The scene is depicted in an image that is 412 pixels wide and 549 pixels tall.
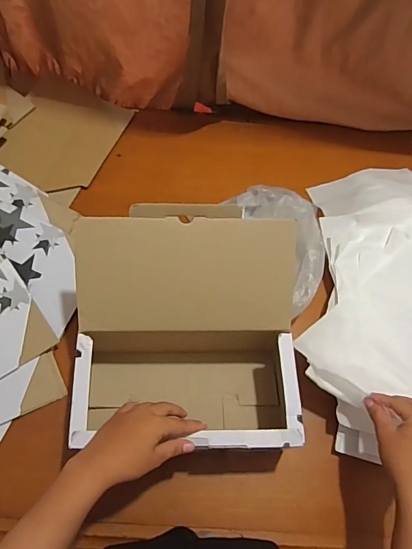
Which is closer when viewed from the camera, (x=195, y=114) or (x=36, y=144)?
(x=36, y=144)

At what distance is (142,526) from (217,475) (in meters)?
0.118

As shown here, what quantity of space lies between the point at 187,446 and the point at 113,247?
0.837ft

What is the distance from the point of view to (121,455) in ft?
1.300

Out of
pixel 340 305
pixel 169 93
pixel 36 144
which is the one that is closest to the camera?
pixel 340 305

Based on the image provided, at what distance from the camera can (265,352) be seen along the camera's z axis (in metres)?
0.615

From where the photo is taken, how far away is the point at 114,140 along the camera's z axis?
801mm

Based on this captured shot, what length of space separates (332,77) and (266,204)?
0.314 meters

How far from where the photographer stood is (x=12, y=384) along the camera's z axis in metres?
0.561

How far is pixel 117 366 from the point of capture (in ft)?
1.957

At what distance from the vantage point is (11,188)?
684 millimetres

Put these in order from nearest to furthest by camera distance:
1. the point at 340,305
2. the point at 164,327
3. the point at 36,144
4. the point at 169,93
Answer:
1. the point at 164,327
2. the point at 340,305
3. the point at 36,144
4. the point at 169,93

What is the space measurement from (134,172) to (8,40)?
14.03 inches

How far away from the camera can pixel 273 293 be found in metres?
0.538

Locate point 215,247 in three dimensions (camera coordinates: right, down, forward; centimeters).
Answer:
(0.9, -3.1, 52.7)

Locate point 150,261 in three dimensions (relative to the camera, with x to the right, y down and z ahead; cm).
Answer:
(-7.3, -1.3, 51.7)

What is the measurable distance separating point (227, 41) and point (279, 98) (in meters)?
0.155

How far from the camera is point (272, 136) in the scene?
85.4 centimetres

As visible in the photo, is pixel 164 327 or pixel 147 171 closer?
pixel 164 327

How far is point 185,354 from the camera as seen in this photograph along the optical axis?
0.619 metres

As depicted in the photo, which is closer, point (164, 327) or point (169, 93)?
point (164, 327)

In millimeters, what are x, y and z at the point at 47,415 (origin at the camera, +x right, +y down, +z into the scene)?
(-232, 207, 561)

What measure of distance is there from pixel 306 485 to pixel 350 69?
0.694 meters
